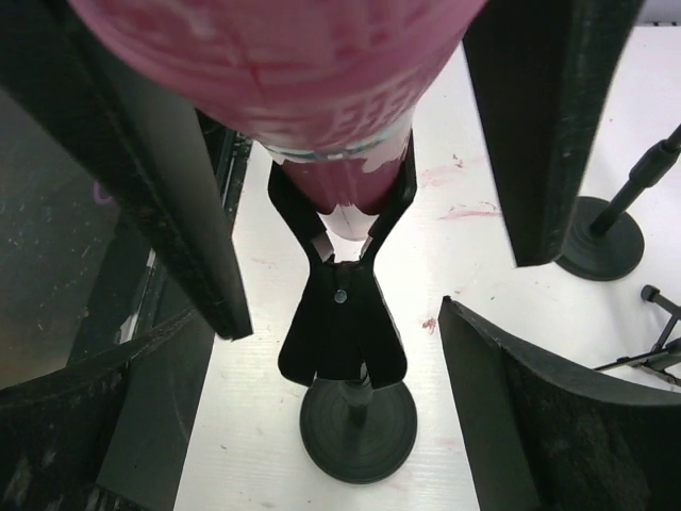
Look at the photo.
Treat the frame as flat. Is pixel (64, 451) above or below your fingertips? In the frame, pixel (64, 451) is below the fingertips.
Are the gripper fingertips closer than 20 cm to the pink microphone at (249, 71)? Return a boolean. true
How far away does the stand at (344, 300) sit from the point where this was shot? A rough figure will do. The stand at (344, 300) sits about 18 cm away.
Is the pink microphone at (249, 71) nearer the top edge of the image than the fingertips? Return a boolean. True.
